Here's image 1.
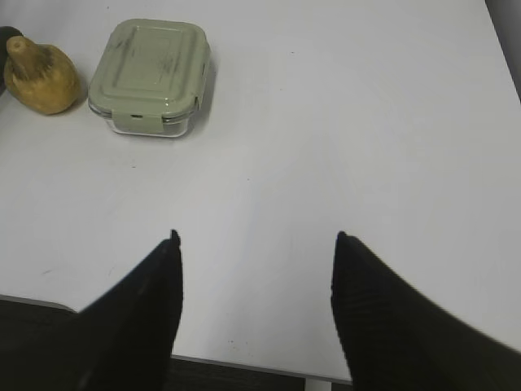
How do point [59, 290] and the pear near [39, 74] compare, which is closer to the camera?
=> Point [59, 290].
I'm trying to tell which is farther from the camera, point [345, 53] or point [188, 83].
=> Point [345, 53].
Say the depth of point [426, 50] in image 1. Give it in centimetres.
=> 53.4 centimeters.
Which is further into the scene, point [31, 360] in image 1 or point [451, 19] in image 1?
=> Point [451, 19] in image 1.
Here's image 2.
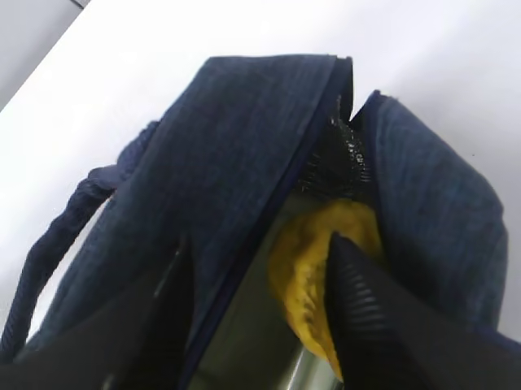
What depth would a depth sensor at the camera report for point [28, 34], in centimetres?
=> 53.5 centimeters.
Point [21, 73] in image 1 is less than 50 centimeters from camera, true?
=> Yes.
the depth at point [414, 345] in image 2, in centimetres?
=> 6.8 centimeters.
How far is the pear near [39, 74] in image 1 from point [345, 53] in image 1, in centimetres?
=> 35.4 centimeters.
